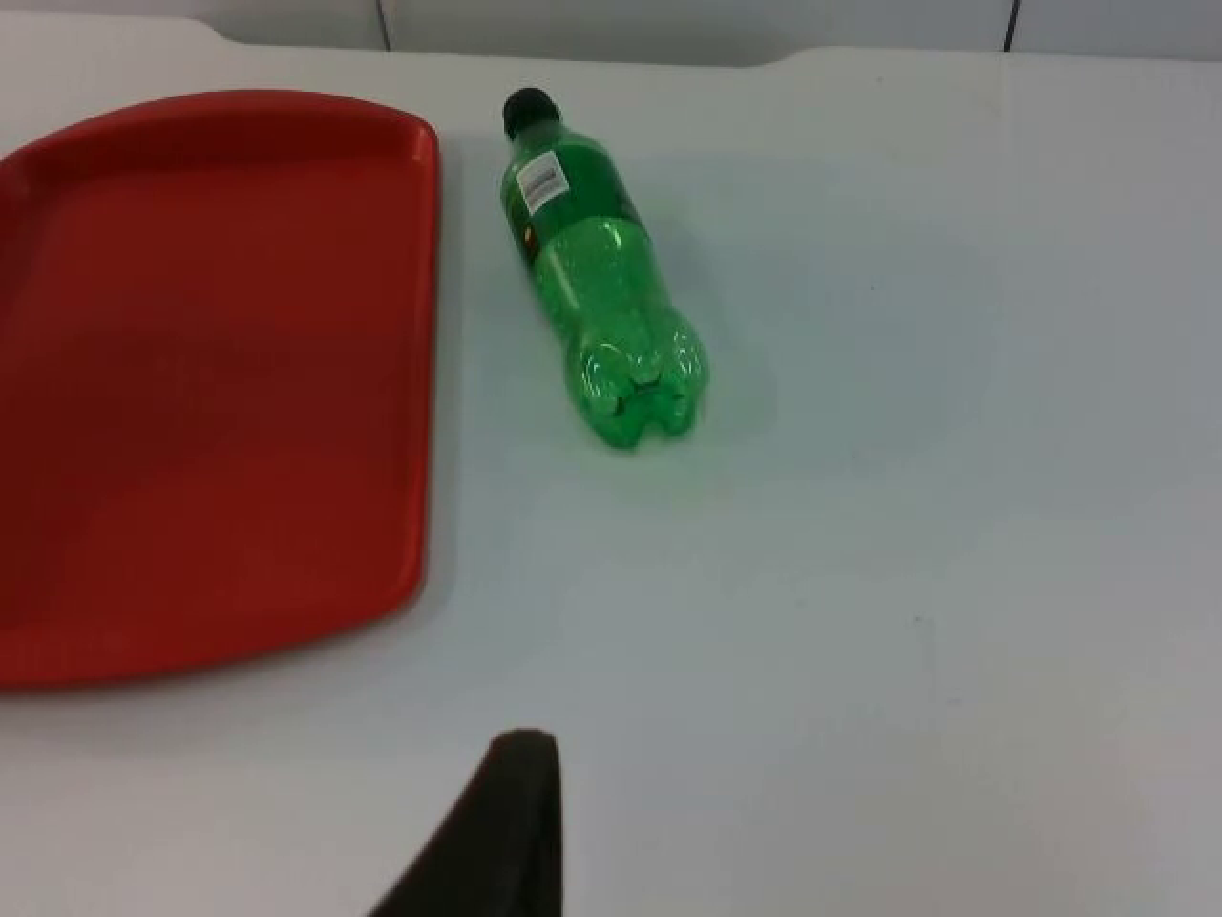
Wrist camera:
the bottle seen at (634, 354) measured width ... 2 in
distance camera to the bottle seen at (634, 354) ... 19 in
